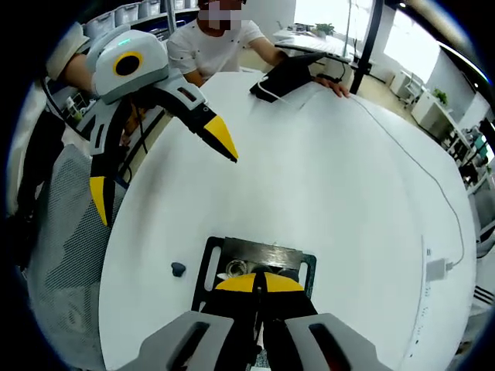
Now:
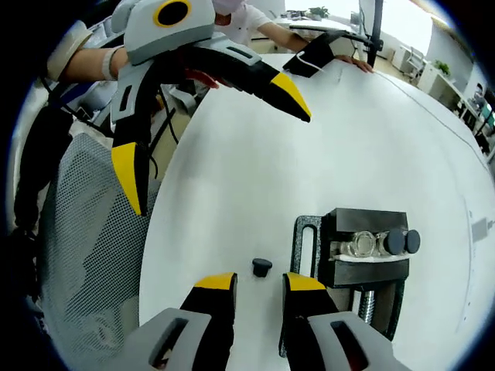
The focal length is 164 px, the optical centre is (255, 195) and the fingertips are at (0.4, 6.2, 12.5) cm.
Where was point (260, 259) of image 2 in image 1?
[177, 263]
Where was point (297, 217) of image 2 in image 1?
[209, 237]
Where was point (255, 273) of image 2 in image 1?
[173, 273]
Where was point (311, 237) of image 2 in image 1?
[218, 254]
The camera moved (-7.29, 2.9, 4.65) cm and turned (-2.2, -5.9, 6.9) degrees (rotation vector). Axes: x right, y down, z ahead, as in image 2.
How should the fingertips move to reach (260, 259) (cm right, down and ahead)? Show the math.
In image 1: (177, 263)
Lens distortion: too large to triangulate
Depth ~ 14.8 cm
Right of the camera ~ 0.4 cm
Down from the camera ~ 6.1 cm
Offset = (right, down, depth) - fingertips = (0.4, 6.1, 14.8) - (0.4, 6.2, 12.5) = (0.0, -0.1, 2.3) cm
Would closing now pinch that exact spot? no
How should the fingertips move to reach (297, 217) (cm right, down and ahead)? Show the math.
In image 1: (209, 237)
Lens distortion: small
With the camera's turn undone = (209, 237) rotated by (2.2, 5.9, -6.9) degrees = (232, 234)
Shift in x = 232 - 297 = -65 px
Pixels from centre = 232 - 255 = -23 px
Depth = (focal length * move right - pixels from centre * move ahead) / shift = (164 * (-7.29) - (-23) * 4.65) / (-65) = (-1195.56 - (-106.95)) / (-65) = -1088.61 / (-65) = 16.7 cm
Right of the camera = (x - centre x) * depth / focal length = (297 - 255) * 16.7 / 164 = 4.3 cm
Down from the camera = (y - centre y) * depth / focal length = (217 - 195) * 16.7 / 164 = 2.2 cm
Offset = (right, down, depth) - fingertips = (4.3, 2.2, 16.7) - (0.4, 6.2, 12.5) = (3.9, -4.0, 4.2) cm
Would closing now pinch that exact spot? no
